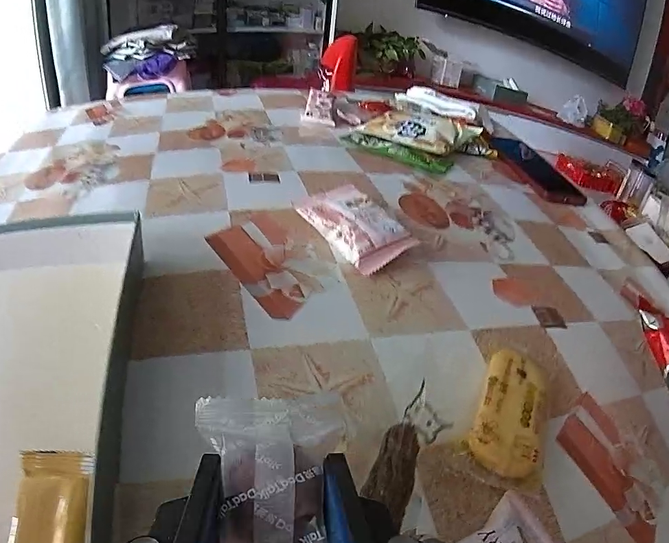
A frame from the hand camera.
the point at <604, 509> depth estimate	152 mm
how much farther the point at <275, 66> is than the point at <7, 521>	1589 mm
lens-to-point at <419, 336> distance	221 mm
distance from camera to the point at <569, 144>	2282 mm
the point at <108, 426> depth estimate	131 mm
